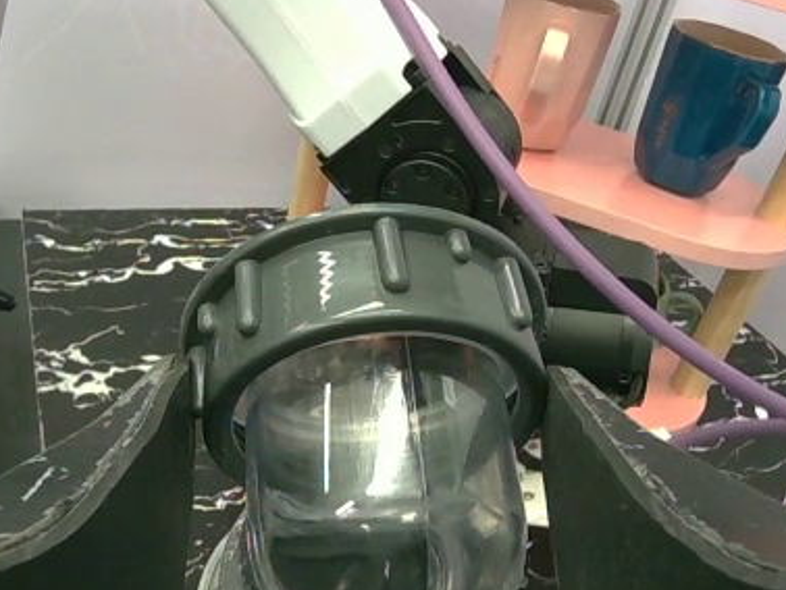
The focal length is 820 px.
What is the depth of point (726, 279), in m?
0.626
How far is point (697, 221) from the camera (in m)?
0.568
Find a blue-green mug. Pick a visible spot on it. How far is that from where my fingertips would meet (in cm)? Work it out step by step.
Where the fingertips would meet: pixel (379, 381), depth ~ 14.9 cm
Blue-green mug: pixel (716, 94), depth ~ 54.2 cm
Ahead = object depth - fingertip depth = 54.2 - 14.9 = 39.3 cm
Right of the fingertips ~ 22.1 cm
Down from the fingertips ~ -14.0 cm
Total distance = sqrt(ahead**2 + right**2 + down**2) = sqrt(39.3**2 + 22.1**2 + (-14.0)**2) = 47.2 cm
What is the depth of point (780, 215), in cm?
58.6
